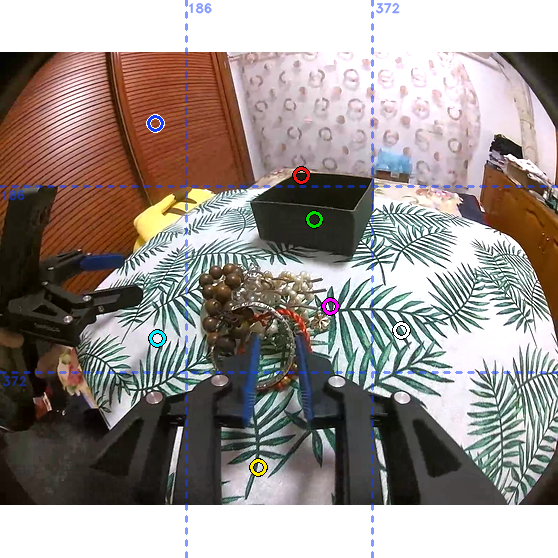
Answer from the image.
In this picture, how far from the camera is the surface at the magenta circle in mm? Approximately 184 mm
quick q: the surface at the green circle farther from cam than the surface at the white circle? Yes
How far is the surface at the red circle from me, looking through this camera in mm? Approximately 312 mm
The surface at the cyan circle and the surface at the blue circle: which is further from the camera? The surface at the blue circle
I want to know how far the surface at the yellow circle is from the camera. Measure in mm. Approximately 100 mm
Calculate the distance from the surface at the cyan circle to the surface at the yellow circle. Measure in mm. Approximately 155 mm
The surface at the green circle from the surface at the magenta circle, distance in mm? Approximately 95 mm
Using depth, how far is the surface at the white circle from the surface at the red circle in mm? Approximately 275 mm
